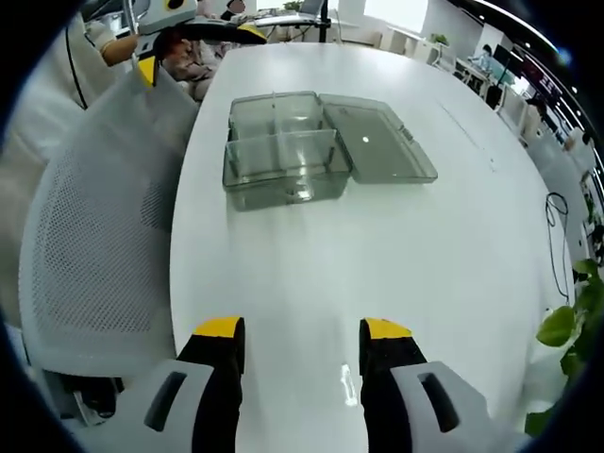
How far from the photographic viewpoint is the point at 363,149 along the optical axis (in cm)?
20.3

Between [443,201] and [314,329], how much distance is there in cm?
22.0

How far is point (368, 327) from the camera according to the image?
0.288ft

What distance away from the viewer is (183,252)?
0.18 metres

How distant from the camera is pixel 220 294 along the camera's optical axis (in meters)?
0.16

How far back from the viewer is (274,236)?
0.19m

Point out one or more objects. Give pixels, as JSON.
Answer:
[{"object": "mesh chair", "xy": [93, 237]}]

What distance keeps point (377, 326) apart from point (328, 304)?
7.8 centimetres

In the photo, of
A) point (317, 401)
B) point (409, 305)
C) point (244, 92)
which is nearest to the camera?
point (317, 401)

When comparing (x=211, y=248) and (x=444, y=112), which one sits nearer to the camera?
(x=211, y=248)

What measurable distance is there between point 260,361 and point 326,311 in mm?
72

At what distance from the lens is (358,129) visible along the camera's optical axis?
0.22 m

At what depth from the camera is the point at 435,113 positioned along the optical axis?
318 mm

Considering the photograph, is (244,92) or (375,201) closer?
(375,201)

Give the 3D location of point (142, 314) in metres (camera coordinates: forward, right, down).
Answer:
(0.132, -0.153, 0.080)

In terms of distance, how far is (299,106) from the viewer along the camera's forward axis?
0.789 feet

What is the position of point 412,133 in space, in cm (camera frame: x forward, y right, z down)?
(26.9, 18.4, -16.3)

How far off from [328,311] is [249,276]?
76 mm
